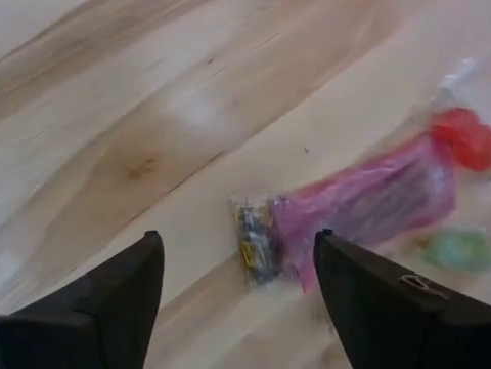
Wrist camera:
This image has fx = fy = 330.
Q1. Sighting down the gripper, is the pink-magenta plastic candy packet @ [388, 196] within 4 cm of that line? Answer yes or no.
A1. no

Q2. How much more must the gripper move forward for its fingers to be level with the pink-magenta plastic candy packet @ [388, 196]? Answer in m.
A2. 0.083 m

